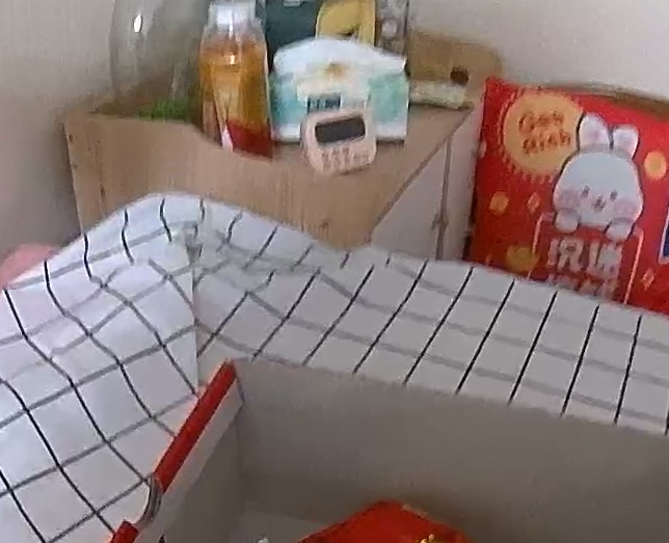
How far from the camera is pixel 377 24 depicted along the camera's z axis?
1068 mm

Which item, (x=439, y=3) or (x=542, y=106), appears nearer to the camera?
(x=542, y=106)

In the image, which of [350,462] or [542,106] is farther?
[542,106]

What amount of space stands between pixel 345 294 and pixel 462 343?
0.107 metres

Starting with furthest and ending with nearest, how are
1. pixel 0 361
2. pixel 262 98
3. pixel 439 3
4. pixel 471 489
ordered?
pixel 439 3, pixel 262 98, pixel 0 361, pixel 471 489

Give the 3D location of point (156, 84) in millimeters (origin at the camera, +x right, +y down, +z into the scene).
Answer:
(-180, -192, 756)

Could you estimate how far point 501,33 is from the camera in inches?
45.37

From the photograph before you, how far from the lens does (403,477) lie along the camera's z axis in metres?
0.400

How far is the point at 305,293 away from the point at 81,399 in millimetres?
206

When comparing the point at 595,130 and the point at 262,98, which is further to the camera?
the point at 595,130

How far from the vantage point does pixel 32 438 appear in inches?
18.53

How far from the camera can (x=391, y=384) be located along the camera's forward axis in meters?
0.381

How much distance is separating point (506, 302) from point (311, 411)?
11.26 inches

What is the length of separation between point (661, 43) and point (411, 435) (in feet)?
2.991

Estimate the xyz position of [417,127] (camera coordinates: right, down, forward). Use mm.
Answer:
(94, -174, 918)

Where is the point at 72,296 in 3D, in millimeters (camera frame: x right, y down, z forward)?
(-209, 13, 598)

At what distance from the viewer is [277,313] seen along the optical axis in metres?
0.613

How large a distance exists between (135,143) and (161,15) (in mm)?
131

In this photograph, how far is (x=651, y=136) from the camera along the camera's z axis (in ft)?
3.352

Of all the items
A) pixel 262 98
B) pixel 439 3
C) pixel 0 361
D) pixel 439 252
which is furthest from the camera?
pixel 439 3

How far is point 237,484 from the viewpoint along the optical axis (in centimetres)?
41.8

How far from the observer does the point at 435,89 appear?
102.2cm

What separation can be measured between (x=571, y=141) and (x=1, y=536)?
883 millimetres
